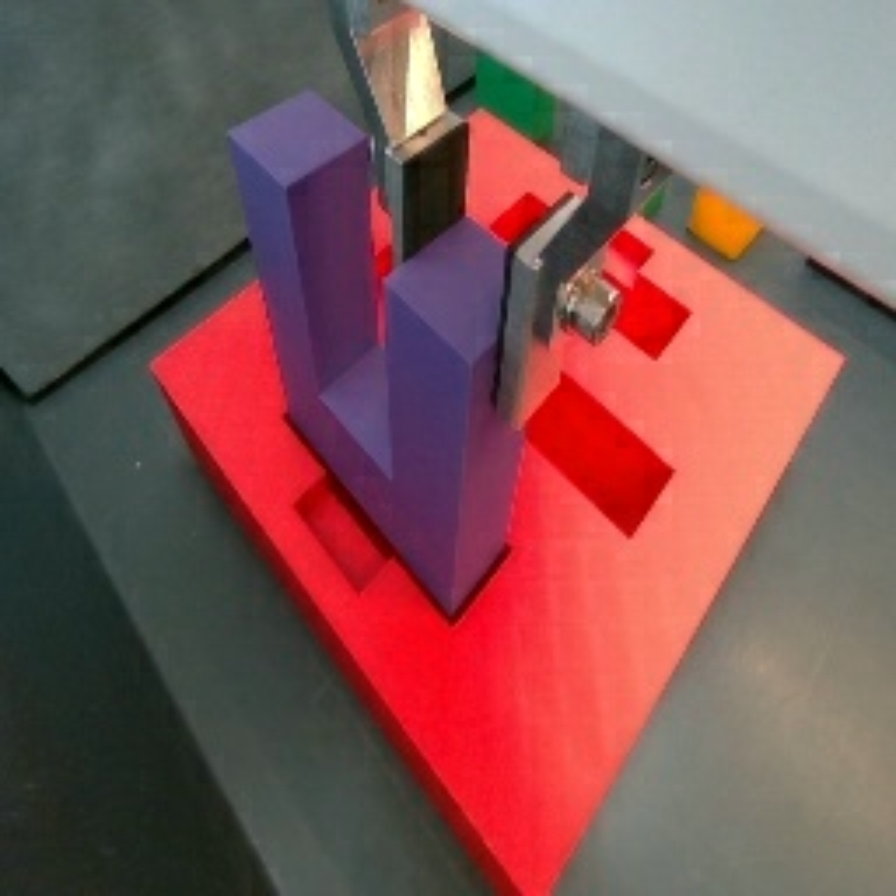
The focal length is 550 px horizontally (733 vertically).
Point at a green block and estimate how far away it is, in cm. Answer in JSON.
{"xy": [502, 92], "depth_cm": 42.1}
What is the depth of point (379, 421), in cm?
20.7
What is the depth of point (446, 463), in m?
0.157
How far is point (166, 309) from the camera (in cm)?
34.6
